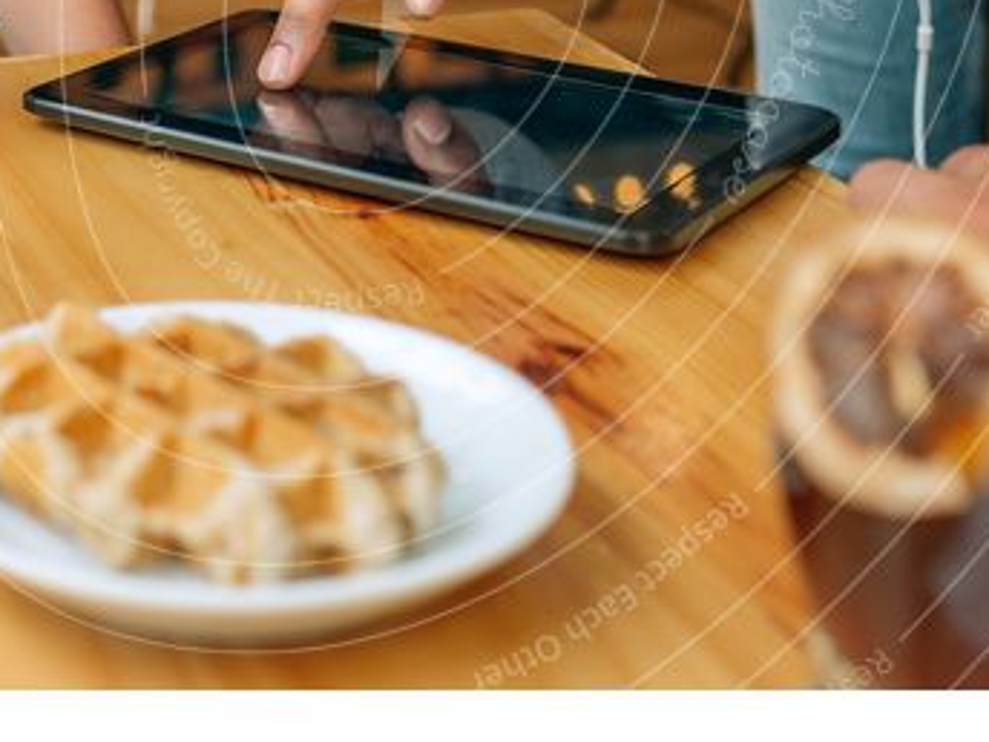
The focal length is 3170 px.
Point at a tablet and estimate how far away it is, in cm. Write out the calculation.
Pixel: (458, 130)
Opposite edges: (33, 90), (832, 142)
Span in pixels = √((832 - 33)² + (142 - 90)²) = 801 px
Physical span ≈ 25.8 cm
Distance from the camera = focal length × physical span / span in pixels = 3170 × 25.8 / 801 = 102.1 cm
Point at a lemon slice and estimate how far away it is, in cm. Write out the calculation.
Pixel: (904, 375)
Opposite edges: (846, 228), (970, 504)
Span in pixels = √((970 - 846)² + (504 - 228)²) = 303 px
Physical span ≈ 6.5 cm
Distance from the camera = focal length × physical span / span in pixels = 3170 × 6.5 / 303 = 68.0 cm
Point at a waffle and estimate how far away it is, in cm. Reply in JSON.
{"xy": [205, 450], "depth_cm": 71.8}
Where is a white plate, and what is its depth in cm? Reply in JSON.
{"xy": [196, 608], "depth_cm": 68.0}
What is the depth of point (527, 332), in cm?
88.6
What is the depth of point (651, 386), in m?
0.850
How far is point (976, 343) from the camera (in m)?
0.680
